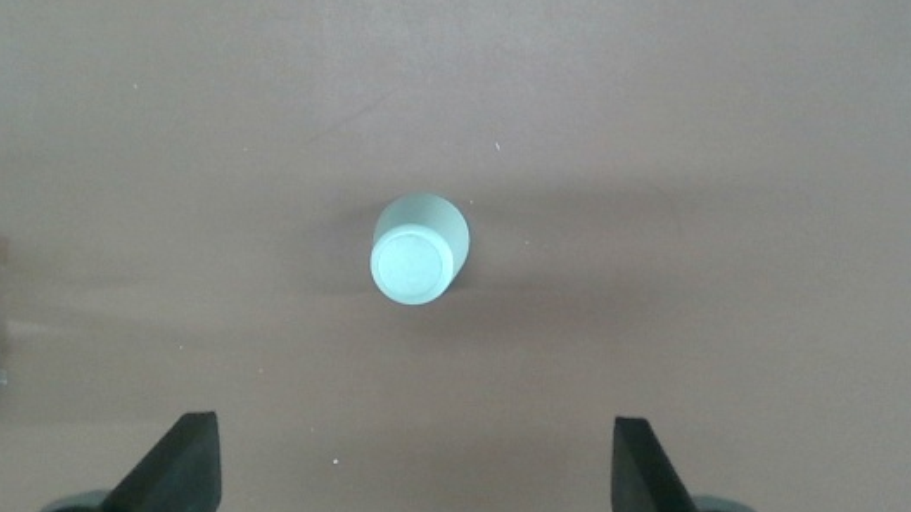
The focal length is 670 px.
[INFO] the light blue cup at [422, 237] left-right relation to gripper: left
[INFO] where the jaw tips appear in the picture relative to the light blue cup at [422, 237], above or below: below
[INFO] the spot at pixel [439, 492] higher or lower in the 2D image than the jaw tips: lower
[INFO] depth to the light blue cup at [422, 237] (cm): 45
